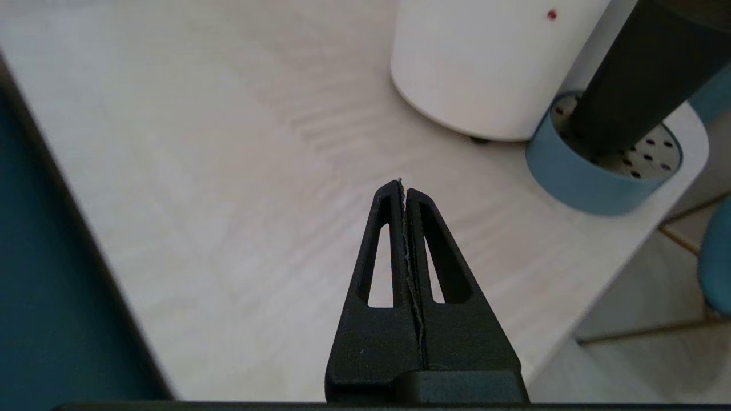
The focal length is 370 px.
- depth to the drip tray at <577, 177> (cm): 31.3
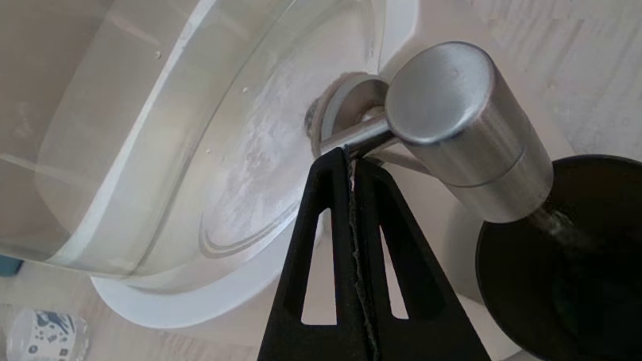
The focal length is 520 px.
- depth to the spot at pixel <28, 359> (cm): 59.5
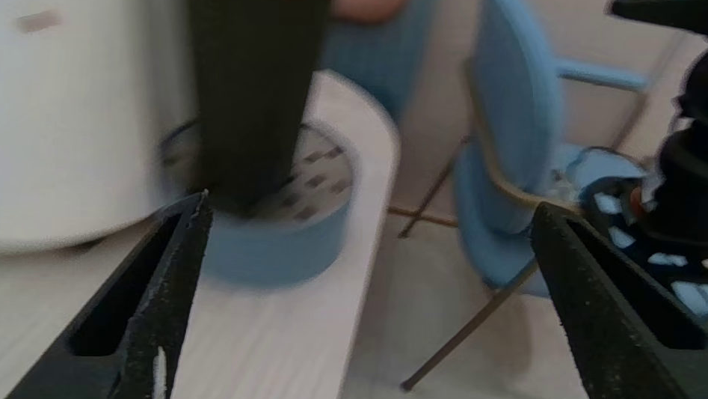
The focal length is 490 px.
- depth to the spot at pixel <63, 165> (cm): 23.0
